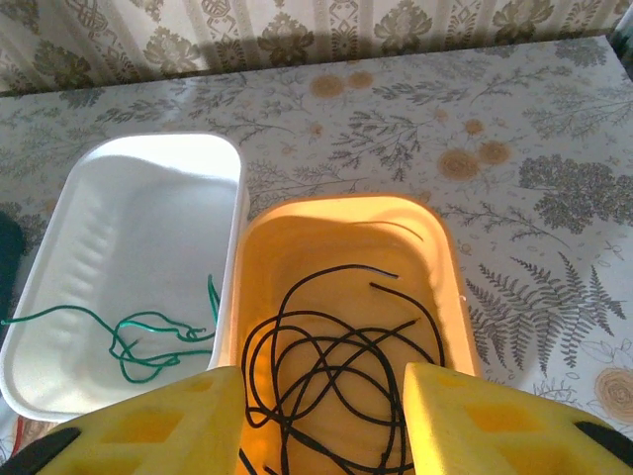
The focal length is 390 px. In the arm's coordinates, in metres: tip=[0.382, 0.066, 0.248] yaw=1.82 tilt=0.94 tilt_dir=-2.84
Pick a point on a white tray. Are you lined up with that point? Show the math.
White tray: at (148, 218)
Where the gripper would land if lowered vertically: (348, 427)
Gap right in the picture ≈ -0.192 m
Gap up in the picture ≈ 0.196 m
Picture right, in the arm's axes = (cos(yaw), sin(yaw)) = (cos(1.82), sin(1.82)) = (-0.247, 0.969)
Picture up, in the arm's axes = (-sin(yaw), cos(yaw)) = (-0.969, -0.247)
Move = gap right × picture right + gap up × picture up = -0.192 × (-0.247, 0.969) + 0.196 × (-0.969, -0.247) = (-0.143, -0.234) m
Target = tip + move = (0.382, 0.066) + (-0.143, -0.234) = (0.239, -0.168) m
Length of the move = √((-0.143)² + (-0.234)²) = 0.274 m
Lined up (within 0.02 m)? 0.274 ≥ 0.02, so no
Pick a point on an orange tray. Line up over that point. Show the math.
Orange tray: at (336, 206)
Where the gripper would land if lowered vertically: (348, 427)
Gap right in the picture ≈ 0.001 m
Gap up in the picture ≈ 0.161 m
Picture right, in the arm's axes = (cos(yaw), sin(yaw)) = (cos(1.82), sin(1.82)) = (-0.247, 0.969)
Picture up, in the arm's axes = (-sin(yaw), cos(yaw)) = (-0.969, -0.247)
Move = gap right × picture right + gap up × picture up = 0.001 × (-0.247, 0.969) + 0.161 × (-0.969, -0.247) = (-0.156, -0.039) m
Target = tip + move = (0.382, 0.066) + (-0.156, -0.039) = (0.226, 0.027) m
Length of the move = √((-0.156)² + (-0.039)²) = 0.161 m
Lined up already (within 0.02 m)? 0.161 ≥ 0.02, so no
